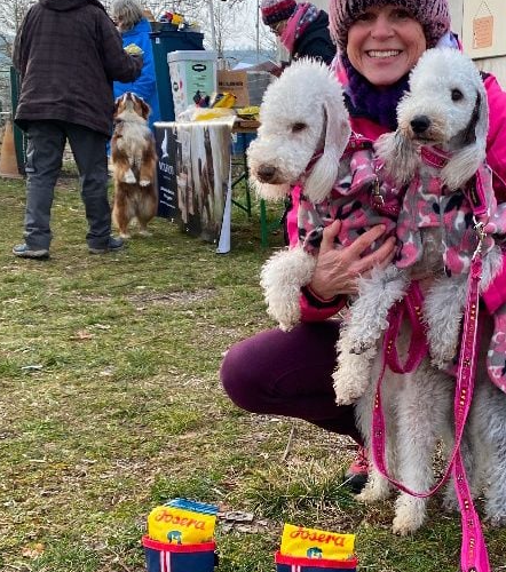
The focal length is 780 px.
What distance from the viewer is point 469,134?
1.66 m

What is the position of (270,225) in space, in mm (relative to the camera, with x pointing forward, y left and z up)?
(6967, -162, 544)

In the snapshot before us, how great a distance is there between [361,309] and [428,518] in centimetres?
66

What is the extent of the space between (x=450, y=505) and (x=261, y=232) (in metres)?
4.37

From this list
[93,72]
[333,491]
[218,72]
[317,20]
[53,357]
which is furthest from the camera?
[218,72]

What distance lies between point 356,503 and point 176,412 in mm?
964

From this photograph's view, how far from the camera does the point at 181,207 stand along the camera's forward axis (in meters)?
6.79

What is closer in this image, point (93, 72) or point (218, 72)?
point (93, 72)

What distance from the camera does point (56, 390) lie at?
10.8 feet

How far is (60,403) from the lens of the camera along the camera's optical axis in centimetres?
314

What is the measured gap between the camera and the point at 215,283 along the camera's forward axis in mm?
5102

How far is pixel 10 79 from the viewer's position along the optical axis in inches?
479

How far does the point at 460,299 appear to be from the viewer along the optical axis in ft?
5.75

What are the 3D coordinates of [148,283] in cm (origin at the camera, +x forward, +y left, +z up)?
(520, 69, 2)

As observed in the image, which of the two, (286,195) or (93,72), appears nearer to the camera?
(286,195)

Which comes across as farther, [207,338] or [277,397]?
[207,338]

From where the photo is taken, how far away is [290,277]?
1889mm

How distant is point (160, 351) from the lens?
12.3 feet

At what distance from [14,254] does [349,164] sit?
478cm

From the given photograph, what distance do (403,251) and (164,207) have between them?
606 cm

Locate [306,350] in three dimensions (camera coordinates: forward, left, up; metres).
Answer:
(2.02, -0.14, -0.17)

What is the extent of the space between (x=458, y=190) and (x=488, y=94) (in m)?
0.27

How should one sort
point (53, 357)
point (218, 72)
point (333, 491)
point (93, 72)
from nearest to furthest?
point (333, 491) < point (53, 357) < point (93, 72) < point (218, 72)
